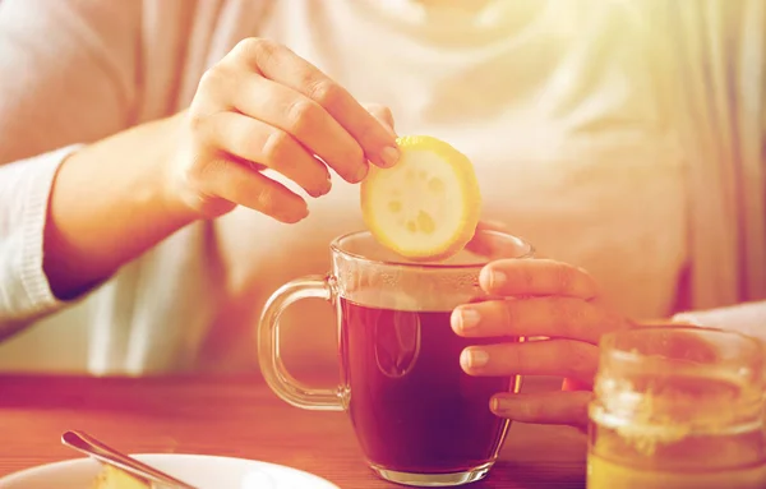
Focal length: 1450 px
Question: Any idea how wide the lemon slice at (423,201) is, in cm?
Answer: 5.2 cm

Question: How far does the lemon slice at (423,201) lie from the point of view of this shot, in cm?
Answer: 62.5 cm

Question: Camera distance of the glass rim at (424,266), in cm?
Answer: 59.1 cm

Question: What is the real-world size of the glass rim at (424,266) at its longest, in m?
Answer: 0.090 m

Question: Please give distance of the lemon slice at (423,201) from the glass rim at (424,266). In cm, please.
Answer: 4.4 cm

